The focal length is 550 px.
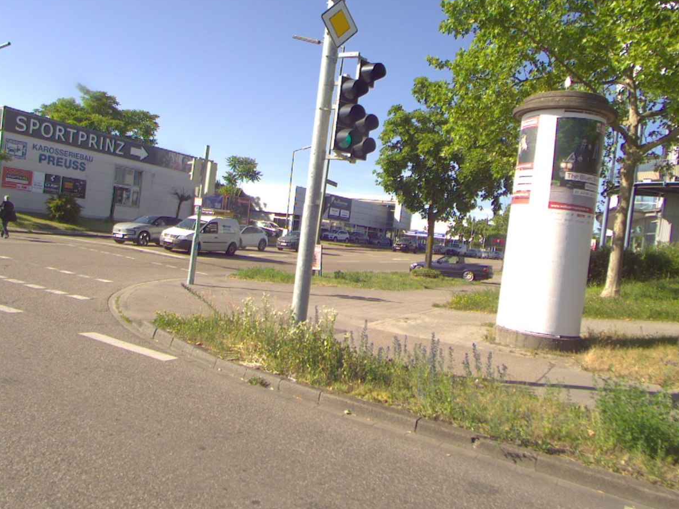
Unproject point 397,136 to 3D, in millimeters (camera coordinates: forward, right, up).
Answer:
(24621, 2533, 5057)

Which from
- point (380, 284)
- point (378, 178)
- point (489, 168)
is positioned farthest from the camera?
point (378, 178)

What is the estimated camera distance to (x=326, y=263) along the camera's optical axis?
104 ft

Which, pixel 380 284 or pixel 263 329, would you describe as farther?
pixel 380 284

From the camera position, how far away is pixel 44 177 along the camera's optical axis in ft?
115

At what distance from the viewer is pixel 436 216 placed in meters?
26.1

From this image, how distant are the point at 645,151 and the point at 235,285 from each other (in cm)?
1143

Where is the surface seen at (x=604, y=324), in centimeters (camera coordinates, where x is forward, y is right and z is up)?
(1286, 600, -152)

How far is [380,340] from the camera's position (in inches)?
347

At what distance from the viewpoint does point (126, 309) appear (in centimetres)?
931

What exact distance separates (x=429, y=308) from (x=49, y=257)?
37.4 feet

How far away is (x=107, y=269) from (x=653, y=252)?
2321 centimetres

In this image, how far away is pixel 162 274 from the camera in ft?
52.6

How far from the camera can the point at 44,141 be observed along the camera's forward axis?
114 ft

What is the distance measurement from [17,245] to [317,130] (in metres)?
16.5

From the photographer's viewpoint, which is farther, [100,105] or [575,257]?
[100,105]

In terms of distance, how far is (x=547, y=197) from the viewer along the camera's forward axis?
30.2 ft

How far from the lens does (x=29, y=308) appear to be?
8.16m

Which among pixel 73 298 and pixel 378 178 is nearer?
pixel 73 298

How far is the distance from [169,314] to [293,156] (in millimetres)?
43184

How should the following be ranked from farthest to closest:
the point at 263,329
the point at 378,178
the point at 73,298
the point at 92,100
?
1. the point at 92,100
2. the point at 378,178
3. the point at 73,298
4. the point at 263,329

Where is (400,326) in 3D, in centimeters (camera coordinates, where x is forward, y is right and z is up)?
(1047, 114, -130)

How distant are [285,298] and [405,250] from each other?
55.0m
